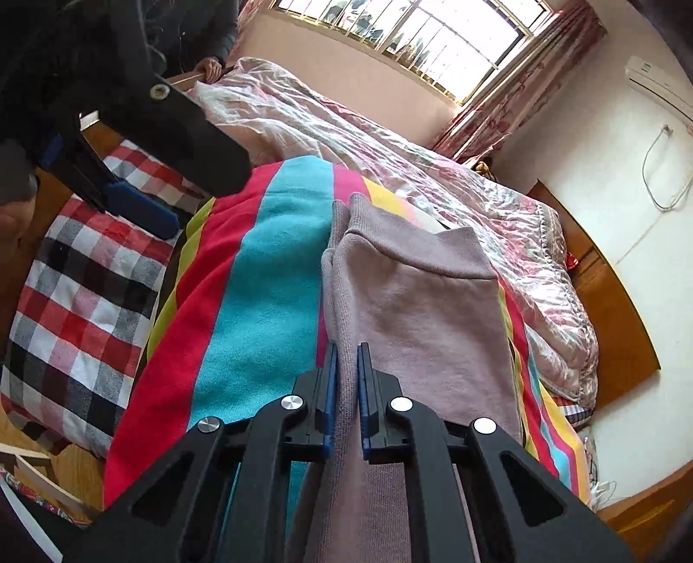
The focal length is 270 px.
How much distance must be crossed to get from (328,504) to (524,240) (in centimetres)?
147.9

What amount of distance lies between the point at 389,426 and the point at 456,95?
92.24 inches

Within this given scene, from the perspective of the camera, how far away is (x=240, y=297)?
164 millimetres

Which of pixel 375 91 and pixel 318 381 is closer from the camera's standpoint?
pixel 318 381

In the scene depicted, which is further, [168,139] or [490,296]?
[490,296]

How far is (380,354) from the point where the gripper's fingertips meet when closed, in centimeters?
2.8

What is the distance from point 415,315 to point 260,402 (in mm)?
111

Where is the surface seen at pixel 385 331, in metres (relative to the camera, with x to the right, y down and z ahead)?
(0.022, 0.027, 0.162)

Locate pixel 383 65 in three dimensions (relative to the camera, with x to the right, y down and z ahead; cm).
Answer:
(24.0, -152.7, 136.4)

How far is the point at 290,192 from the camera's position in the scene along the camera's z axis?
9.59 inches

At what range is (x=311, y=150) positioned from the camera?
48.0 centimetres

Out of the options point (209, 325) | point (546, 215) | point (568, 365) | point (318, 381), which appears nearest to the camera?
point (318, 381)

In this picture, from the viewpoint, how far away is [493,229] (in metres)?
1.191

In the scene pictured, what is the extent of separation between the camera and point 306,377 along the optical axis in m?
0.096

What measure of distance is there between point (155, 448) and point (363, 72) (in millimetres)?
2026

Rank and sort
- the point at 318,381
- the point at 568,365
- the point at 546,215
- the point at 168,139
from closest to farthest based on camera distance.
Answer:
the point at 168,139
the point at 318,381
the point at 568,365
the point at 546,215

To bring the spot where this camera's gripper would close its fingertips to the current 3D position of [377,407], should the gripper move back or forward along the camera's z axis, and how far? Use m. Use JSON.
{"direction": "back", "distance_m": 0.049}

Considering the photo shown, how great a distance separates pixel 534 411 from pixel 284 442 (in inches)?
13.25

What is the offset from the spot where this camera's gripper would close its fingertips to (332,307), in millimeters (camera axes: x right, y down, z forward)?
(-9, -26, 7)

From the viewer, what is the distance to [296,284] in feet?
0.597

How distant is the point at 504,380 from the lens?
0.554ft

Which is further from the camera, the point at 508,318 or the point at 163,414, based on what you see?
the point at 508,318

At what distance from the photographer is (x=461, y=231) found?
9.08 inches

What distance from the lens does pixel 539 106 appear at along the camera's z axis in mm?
1343

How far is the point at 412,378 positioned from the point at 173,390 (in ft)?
0.457

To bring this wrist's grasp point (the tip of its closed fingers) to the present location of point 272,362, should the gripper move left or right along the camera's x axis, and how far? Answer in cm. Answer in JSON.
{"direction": "left", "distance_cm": 4.4}

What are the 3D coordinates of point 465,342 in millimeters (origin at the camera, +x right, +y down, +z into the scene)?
(84, 40, 178)
